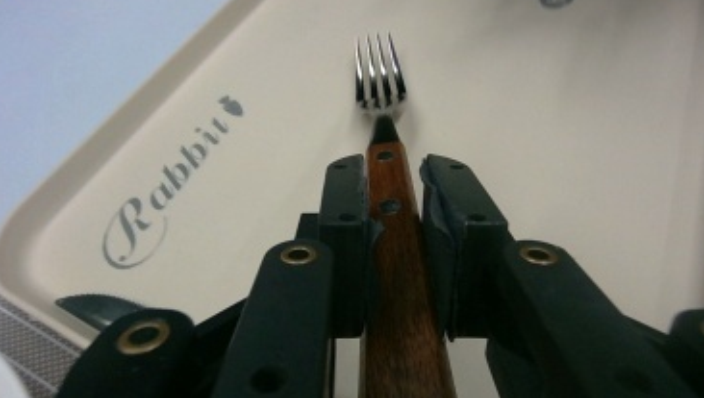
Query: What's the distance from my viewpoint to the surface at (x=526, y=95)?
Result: I'd estimate 19.4 centimeters.
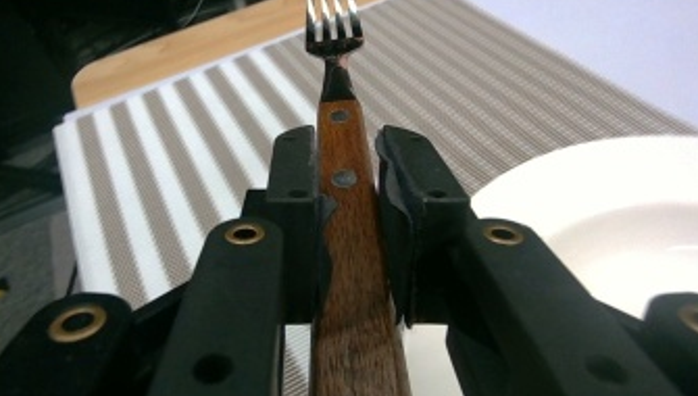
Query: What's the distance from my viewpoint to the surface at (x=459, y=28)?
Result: I'd estimate 32.1 centimeters.
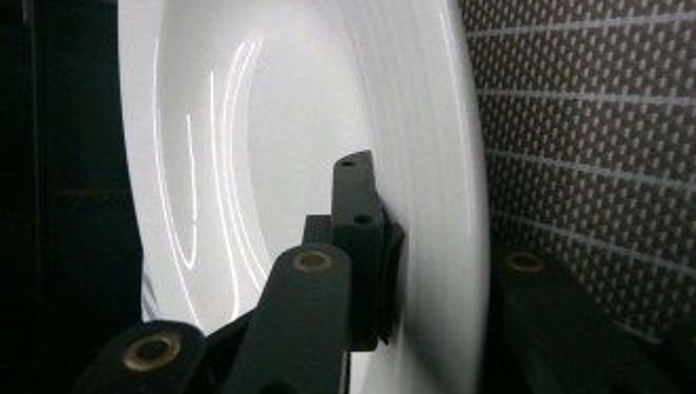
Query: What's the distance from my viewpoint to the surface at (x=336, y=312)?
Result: I'd estimate 6.4 centimeters.
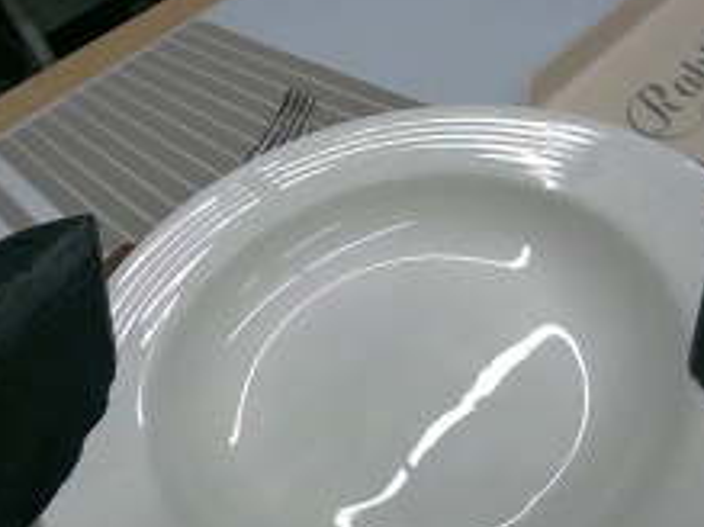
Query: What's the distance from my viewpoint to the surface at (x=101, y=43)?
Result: I'd estimate 50.8 centimeters.
